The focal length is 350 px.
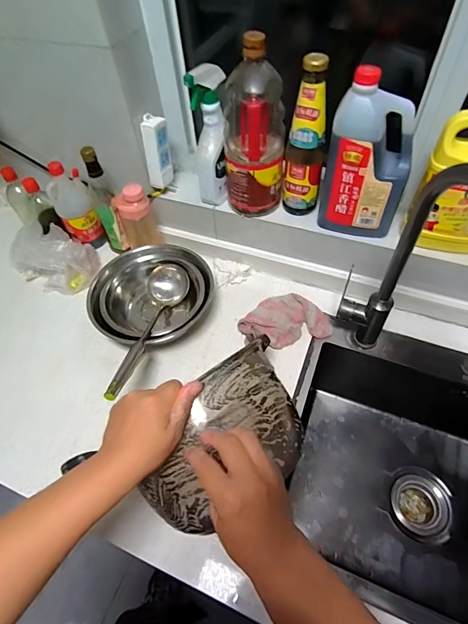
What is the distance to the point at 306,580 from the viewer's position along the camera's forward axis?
289 mm

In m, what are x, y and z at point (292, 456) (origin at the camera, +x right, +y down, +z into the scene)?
(0.070, 0.172, 0.417)

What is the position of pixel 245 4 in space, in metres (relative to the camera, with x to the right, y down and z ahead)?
(0.051, -1.333, 1.518)

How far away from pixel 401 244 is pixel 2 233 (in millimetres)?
1022

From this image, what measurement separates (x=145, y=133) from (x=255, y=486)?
645 millimetres

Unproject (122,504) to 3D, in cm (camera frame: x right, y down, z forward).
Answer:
(-17.6, 30.4, 55.4)

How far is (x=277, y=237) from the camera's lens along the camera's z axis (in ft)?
2.664

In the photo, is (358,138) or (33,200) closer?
(358,138)

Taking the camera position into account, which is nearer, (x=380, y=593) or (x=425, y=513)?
(x=380, y=593)

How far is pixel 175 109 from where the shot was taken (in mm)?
718

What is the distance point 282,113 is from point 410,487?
76.9 cm

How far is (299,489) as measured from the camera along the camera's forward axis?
2.384ft

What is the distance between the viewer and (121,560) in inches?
43.63

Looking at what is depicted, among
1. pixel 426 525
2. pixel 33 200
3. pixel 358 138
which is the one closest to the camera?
pixel 358 138

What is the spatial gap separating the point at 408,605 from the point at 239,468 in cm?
38.0

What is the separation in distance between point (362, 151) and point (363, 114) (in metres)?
0.052

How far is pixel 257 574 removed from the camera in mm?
294

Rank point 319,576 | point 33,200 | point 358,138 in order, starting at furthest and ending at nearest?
point 33,200
point 358,138
point 319,576

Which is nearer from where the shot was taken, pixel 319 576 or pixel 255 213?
pixel 319 576

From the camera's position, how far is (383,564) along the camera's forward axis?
64.2 cm

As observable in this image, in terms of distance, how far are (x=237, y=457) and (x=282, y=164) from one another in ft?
1.756

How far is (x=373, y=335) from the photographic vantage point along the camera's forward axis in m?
0.669

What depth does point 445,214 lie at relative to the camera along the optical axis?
577 mm
